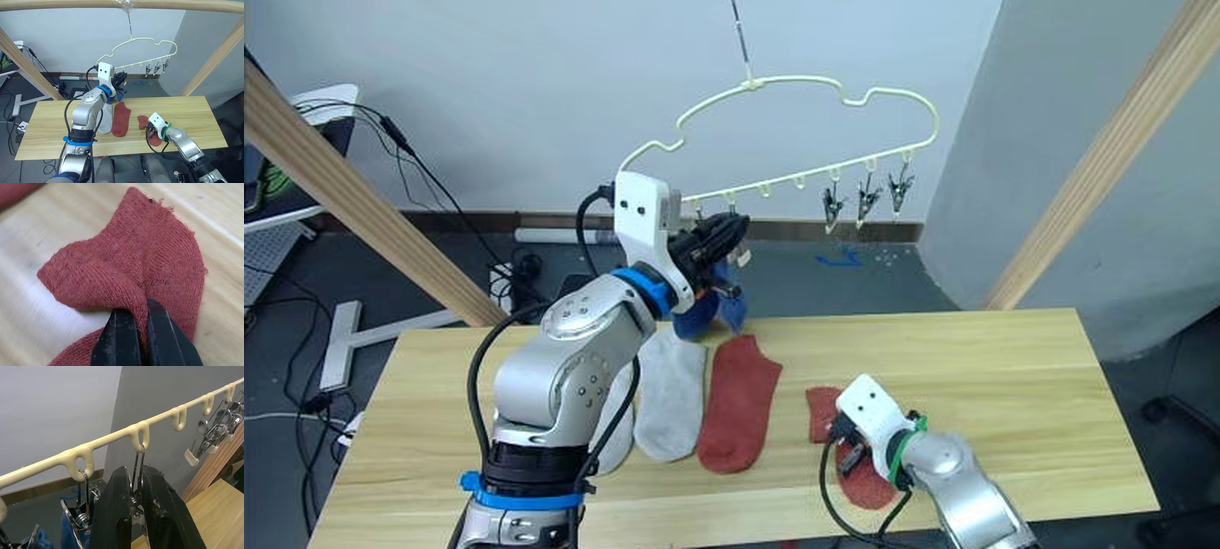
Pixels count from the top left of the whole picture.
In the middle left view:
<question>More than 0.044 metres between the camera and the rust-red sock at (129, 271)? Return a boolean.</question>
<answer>true</answer>
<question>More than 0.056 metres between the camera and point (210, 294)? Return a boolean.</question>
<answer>true</answer>
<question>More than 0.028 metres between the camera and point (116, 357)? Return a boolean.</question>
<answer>true</answer>
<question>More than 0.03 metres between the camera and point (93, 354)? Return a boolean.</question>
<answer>true</answer>
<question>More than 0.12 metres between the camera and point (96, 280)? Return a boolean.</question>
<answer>false</answer>
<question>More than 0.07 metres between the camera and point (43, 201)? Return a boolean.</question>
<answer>true</answer>
